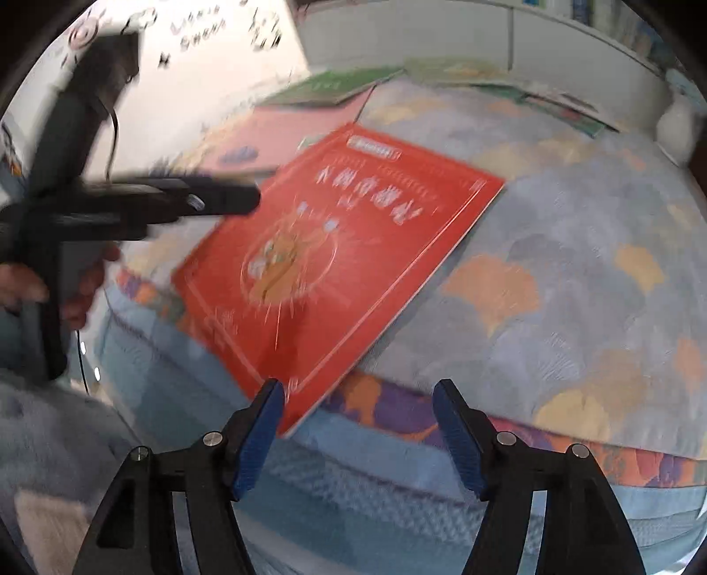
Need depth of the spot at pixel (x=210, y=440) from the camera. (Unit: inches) 2.7 in.
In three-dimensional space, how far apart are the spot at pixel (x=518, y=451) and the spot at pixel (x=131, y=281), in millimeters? 343 mm.
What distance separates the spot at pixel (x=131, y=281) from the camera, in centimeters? 22.1 cm.
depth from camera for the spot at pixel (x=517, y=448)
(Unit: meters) 0.065 m.
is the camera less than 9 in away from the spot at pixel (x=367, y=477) Yes.
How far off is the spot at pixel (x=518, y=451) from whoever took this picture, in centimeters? 6.4 cm.
